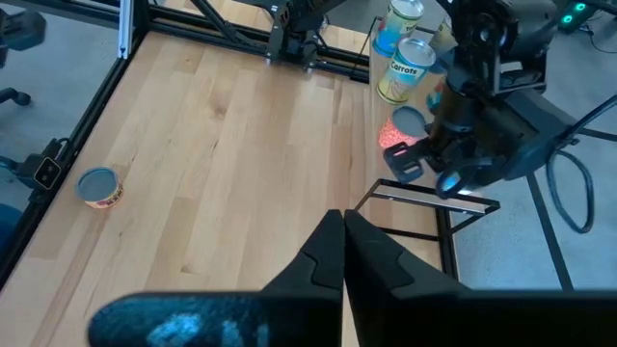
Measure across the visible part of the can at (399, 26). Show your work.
True size ≈ 5.9 cm
Endpoints: (383, 19), (410, 32)
Size in the image = sqrt((410 - 383)^2 + (32 - 19)^2) = 30 px
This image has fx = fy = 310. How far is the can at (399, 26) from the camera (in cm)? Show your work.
Depth = focal length * true size / size in the image = 310 * 5.9 / 30 = 61.0 cm
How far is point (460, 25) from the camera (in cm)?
31.5
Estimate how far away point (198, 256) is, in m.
0.528
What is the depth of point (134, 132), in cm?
61.9
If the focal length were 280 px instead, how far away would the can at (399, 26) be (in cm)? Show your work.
Depth = focal length * true size / size in the image = 280 * 5.9 / 30 = 55.1 cm
